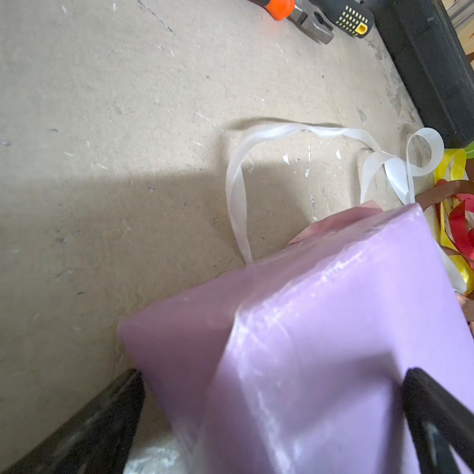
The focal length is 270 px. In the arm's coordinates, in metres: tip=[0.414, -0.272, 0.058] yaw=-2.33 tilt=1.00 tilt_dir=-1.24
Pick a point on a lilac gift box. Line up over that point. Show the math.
Lilac gift box: pixel (274, 358)
Where the gripper would land: (276, 384)
Gap right in the picture: about -0.023 m
Gap up in the picture: about 0.010 m
Picture right, in the arm's axes = (cos(yaw), sin(yaw)) = (cos(-2.33), sin(-2.33)) = (-0.688, -0.725)
Picture up, in the arm's axes = (-sin(yaw), cos(yaw)) = (0.725, -0.688)
Move = gap right * picture right + gap up * picture up = -0.023 * (-0.688, -0.725) + 0.010 * (0.725, -0.688) = (0.023, 0.010) m
Target = tip + move = (0.414, -0.272) + (0.023, 0.010) = (0.437, -0.262) m
Distance to move = sqrt(0.023^2 + 0.010^2) = 0.025 m
Lined up before the move (within 0.02 m)? 0.025 >= 0.02, so no
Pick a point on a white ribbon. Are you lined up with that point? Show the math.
White ribbon: pixel (400, 170)
Where the gripper would land: (276, 384)
Gap right in the picture: about 0.226 m
Gap up in the picture: about 0.202 m
Picture right, in the arm's axes = (cos(yaw), sin(yaw)) = (cos(-2.33), sin(-2.33)) = (-0.688, -0.725)
Picture up, in the arm's axes = (-sin(yaw), cos(yaw)) = (0.725, -0.688)
Move = gap right * picture right + gap up * picture up = 0.226 * (-0.688, -0.725) + 0.202 * (0.725, -0.688) = (-0.009, -0.303) m
Target = tip + move = (0.414, -0.272) + (-0.009, -0.303) = (0.405, -0.575) m
Distance to move = sqrt((-0.009)^2 + (-0.303)^2) = 0.303 m
Lined up (within 0.02 m)? 0.303 >= 0.02, so no
